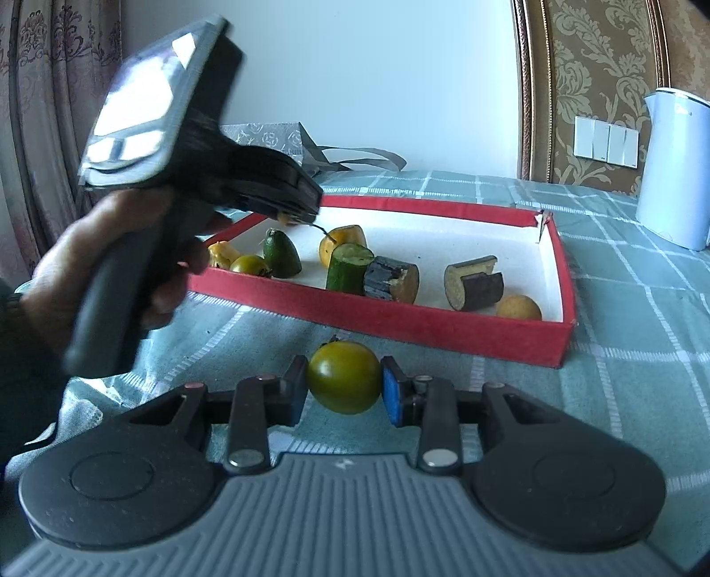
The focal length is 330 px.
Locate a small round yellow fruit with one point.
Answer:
(519, 307)

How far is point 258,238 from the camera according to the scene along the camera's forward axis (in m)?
0.368

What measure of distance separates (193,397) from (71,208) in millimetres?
1013

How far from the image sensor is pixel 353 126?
0.760 m

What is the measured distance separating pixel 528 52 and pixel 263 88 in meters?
0.672

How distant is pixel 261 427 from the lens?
68 mm

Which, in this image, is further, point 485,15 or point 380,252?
point 485,15

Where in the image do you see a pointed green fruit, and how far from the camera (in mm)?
(282, 253), 279 mm

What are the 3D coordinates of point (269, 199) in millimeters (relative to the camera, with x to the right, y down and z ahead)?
(-42, -49, 187)

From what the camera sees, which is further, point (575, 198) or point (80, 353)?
point (575, 198)

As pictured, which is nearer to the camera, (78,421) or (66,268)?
(66,268)

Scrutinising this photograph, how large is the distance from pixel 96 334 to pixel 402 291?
0.182 m

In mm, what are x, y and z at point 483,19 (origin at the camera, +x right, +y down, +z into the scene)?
(316, -588, 514)

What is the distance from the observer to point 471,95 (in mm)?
621

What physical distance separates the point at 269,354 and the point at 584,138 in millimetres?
729

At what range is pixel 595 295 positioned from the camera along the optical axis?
22.5 centimetres

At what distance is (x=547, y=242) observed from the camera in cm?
26.9

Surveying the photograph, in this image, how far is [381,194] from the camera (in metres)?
0.490

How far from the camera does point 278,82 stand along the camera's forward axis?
0.759 meters
